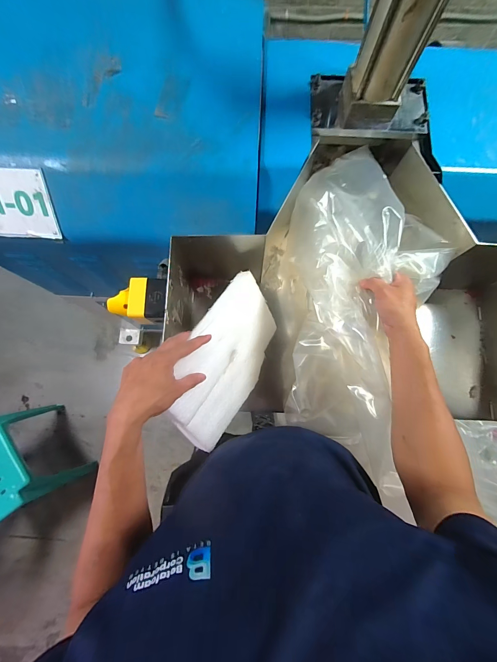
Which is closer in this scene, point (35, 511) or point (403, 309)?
point (403, 309)

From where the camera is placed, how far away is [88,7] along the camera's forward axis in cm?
59.1

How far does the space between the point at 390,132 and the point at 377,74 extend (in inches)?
4.61

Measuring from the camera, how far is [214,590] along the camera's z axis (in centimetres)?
21.5

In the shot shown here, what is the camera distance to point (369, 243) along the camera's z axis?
1.707 feet

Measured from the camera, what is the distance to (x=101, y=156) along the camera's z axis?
1.724 ft

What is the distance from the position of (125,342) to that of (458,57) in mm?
1503

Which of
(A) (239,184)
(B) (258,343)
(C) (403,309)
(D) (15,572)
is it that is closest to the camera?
(C) (403,309)

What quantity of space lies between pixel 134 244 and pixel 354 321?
486 millimetres

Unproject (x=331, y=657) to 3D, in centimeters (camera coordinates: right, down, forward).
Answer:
(4.9, 19.2, 16.7)

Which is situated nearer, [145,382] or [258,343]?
[145,382]

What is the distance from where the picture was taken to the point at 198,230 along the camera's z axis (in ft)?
1.883

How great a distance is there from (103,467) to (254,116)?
0.641 m

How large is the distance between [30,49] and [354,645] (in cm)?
98.9

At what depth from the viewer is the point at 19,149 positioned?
0.512m

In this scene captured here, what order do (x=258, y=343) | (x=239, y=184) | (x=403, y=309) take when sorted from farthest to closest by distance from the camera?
(x=258, y=343) > (x=239, y=184) > (x=403, y=309)

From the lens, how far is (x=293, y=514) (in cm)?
27.2

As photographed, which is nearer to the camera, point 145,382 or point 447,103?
point 145,382

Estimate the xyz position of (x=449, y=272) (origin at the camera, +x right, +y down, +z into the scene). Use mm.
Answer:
(567, -164, 801)

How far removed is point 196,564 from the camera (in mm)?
233

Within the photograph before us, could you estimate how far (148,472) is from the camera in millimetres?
1528

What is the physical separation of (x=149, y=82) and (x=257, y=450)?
0.706 metres

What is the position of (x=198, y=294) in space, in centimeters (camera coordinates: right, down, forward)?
(-12.6, -9.3, 71.5)
